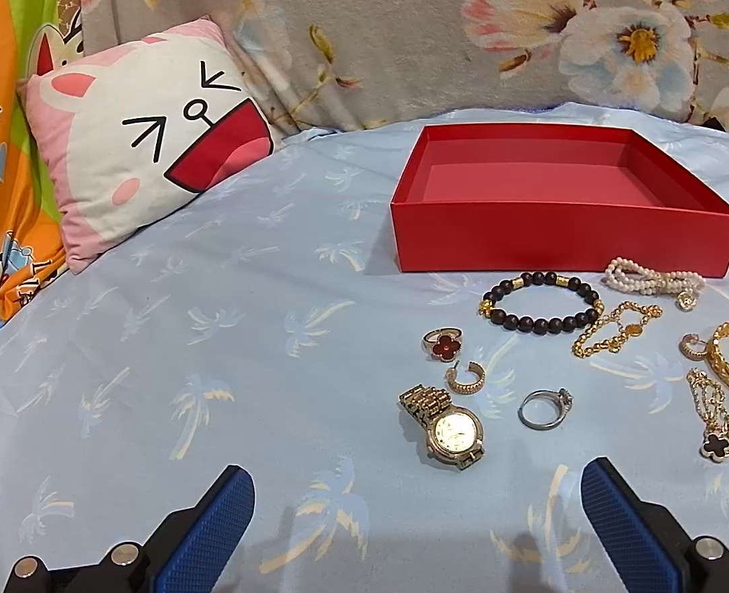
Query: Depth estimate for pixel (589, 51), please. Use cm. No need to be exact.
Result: I'd estimate 47 cm.
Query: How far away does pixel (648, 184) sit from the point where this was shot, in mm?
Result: Roughly 337 mm from the viewpoint.
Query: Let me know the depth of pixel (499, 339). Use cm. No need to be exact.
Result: It's roughly 21 cm from the lens.
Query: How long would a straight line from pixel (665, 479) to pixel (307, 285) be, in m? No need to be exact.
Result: Looks like 0.24 m.
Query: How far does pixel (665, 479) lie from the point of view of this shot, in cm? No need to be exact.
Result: 12 cm or so.
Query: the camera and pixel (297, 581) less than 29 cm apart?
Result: Yes
